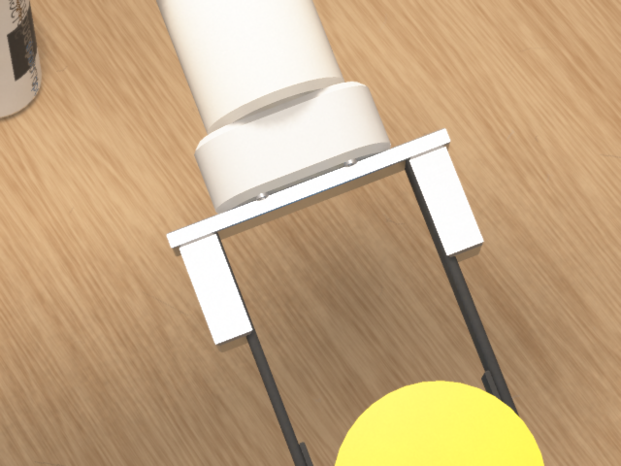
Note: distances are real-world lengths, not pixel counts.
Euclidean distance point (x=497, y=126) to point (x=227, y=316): 44 centimeters
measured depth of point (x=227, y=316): 82 centimeters
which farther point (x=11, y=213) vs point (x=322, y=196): point (x=11, y=213)
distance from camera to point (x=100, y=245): 118 centimeters
